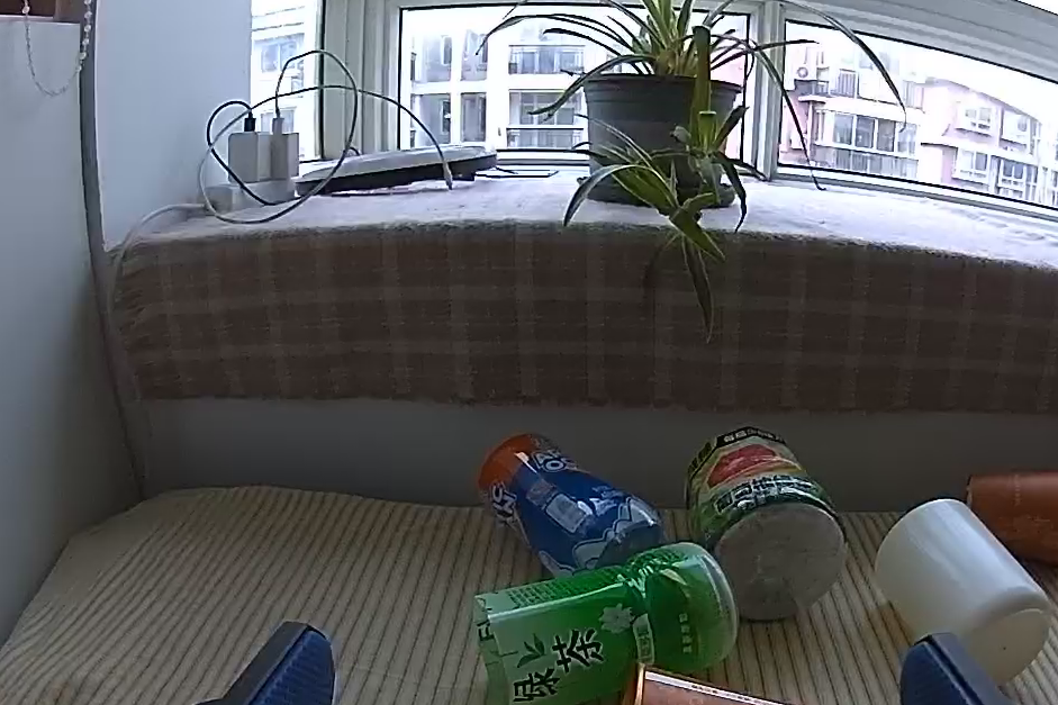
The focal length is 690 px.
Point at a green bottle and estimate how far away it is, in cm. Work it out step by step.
Location: (561, 643)
Opposite edges: (484, 662), (732, 596)
Apparent size = √((732 − 484)² + (662 − 596)²) = 257 px
Physical size ≈ 11.9 cm
Distance from the camera = focal length × physical size ÷ apparent size = 690 × 11.9 ÷ 257 = 31.9 cm
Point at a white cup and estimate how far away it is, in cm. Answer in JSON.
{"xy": [948, 572], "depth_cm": 33.1}
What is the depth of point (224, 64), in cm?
58.9
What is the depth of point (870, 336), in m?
0.49
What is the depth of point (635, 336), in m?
0.49
